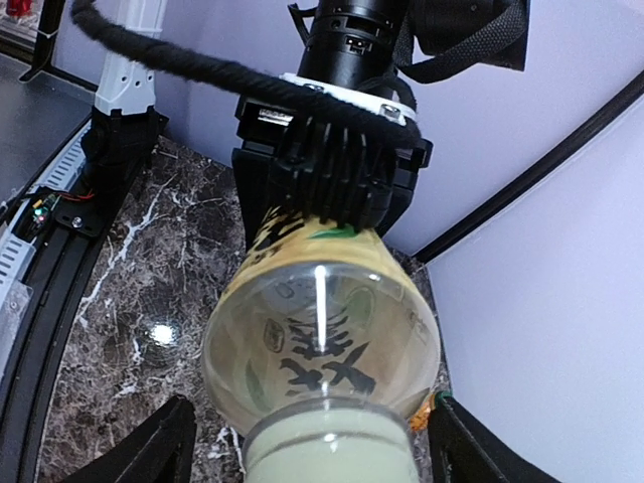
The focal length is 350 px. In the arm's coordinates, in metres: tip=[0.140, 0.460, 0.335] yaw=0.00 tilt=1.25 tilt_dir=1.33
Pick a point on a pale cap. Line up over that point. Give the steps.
Pale cap: at (327, 448)
Where the gripper would land: (313, 417)
Gap right in the picture ≈ -0.026 m, ignoring height (the point only appears right of the landing spot because of the viewpoint)
Gap up in the picture ≈ -0.015 m
Picture right, in the arm's axes = (cos(yaw), sin(yaw)) = (cos(0.00), sin(0.00)) = (1.000, 0.000)
Picture up, in the arm's axes = (-sin(yaw), cos(yaw)) = (0.000, 1.000)
Move = gap right × picture right + gap up × picture up = -0.026 × (1.000, 0.000) + (-0.015) × (0.000, 1.000) = (-0.026, -0.015) m
New position = tip + move = (0.140, 0.460) + (-0.026, -0.015) = (0.114, 0.445) m
Distance to move = √((-0.026)² + (-0.015)²) = 0.030 m
Lined up to begin with (within 0.02 m)? 0.030 ≥ 0.02, so no
